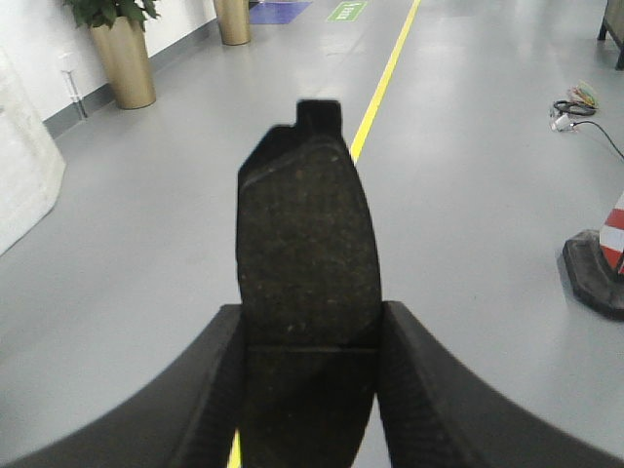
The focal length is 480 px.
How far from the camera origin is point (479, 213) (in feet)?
6.235

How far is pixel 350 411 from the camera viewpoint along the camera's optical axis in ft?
0.426

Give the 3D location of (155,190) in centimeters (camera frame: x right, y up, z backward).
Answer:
(-71.7, 12.8, -221.3)

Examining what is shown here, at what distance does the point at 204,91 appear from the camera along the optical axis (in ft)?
10.581

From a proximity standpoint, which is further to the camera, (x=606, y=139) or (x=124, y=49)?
(x=124, y=49)

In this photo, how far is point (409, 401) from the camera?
9.4 cm

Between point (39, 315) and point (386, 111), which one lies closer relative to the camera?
point (39, 315)

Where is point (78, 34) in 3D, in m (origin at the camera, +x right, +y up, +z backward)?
(-1.370, 1.082, -2.845)

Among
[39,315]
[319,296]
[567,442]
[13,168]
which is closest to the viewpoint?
[567,442]

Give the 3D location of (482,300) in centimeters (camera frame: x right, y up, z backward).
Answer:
(53.8, -26.0, -152.6)

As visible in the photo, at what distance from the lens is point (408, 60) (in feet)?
11.146

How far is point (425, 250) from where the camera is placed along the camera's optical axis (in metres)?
1.743

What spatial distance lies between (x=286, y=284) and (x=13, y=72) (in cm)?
240.9

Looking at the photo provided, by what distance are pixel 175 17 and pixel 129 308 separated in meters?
2.929

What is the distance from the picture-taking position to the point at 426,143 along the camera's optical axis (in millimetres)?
2392

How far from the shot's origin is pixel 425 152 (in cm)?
232.1

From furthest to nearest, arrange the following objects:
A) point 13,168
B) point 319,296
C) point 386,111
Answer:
point 386,111 > point 13,168 > point 319,296

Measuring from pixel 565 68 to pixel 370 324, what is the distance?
3.519 m

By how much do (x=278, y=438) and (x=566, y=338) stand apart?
1.485 meters

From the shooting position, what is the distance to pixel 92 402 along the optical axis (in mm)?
1316

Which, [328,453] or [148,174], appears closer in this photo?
[328,453]

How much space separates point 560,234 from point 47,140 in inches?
89.57

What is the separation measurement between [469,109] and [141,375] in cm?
216.3
